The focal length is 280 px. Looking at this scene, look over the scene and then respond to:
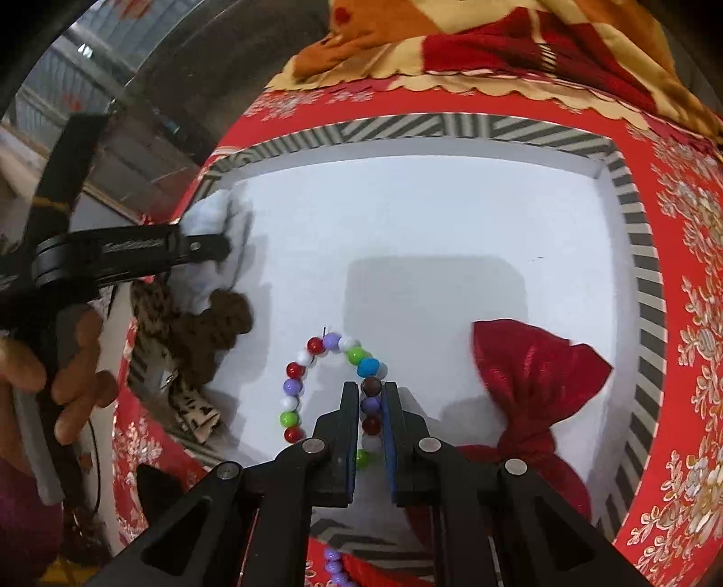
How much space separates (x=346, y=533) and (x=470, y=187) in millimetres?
196

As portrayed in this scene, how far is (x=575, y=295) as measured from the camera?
11.2 centimetres

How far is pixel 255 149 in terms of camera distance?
19.3cm

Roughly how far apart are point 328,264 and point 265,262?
0.179 ft

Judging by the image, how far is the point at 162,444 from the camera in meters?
0.187

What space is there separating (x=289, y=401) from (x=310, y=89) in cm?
37.6

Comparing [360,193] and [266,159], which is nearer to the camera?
[360,193]

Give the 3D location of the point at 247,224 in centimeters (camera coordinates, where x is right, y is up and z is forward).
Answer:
(-9.8, 8.0, 21.0)

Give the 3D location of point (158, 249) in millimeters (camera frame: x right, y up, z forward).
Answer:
(-100, 34, 105)

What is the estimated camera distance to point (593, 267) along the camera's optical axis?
110 mm

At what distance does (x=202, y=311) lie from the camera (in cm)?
18.0

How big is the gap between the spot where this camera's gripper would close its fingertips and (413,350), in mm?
32

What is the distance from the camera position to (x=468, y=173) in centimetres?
15.0

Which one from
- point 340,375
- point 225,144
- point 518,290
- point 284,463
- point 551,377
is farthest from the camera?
point 225,144

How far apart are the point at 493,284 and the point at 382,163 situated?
117 mm

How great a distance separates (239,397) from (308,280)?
0.089 meters

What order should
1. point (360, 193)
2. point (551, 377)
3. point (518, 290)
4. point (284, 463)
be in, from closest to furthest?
point (284, 463) < point (551, 377) < point (518, 290) < point (360, 193)

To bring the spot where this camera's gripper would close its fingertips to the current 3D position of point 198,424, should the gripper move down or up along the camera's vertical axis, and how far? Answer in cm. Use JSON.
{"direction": "down", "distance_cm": 2.4}

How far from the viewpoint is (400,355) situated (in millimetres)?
136

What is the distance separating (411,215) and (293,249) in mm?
81

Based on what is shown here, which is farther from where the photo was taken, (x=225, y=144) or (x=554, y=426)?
(x=225, y=144)

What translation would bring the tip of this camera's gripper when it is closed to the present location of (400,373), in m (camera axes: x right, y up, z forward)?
(0.017, 0.011, 0.004)

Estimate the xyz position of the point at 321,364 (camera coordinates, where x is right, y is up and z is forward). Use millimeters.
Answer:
(-24, -24, 149)

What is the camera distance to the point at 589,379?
8.0 centimetres

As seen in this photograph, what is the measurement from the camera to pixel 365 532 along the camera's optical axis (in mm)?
114

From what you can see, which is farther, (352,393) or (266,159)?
(266,159)

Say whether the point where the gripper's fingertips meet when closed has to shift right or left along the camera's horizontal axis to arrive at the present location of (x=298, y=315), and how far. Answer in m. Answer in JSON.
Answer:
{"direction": "left", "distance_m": 0.041}
